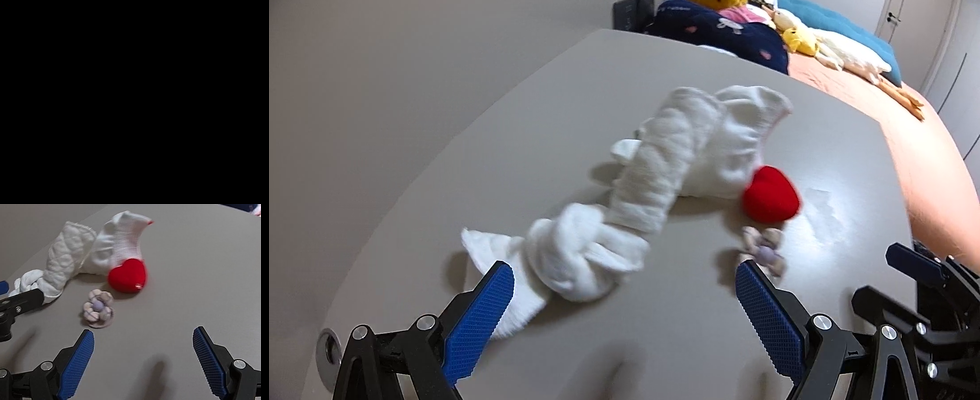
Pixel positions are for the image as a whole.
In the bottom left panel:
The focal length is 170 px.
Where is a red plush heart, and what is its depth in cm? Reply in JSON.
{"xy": [127, 276], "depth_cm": 19.2}
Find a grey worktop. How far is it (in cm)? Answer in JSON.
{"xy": [212, 273], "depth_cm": 19.1}
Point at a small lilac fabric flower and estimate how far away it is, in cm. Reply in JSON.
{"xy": [98, 310], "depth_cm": 18.2}
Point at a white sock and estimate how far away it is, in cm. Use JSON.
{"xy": [118, 245], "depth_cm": 20.2}
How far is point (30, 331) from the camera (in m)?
0.20
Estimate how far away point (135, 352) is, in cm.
15.3
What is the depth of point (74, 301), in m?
0.21
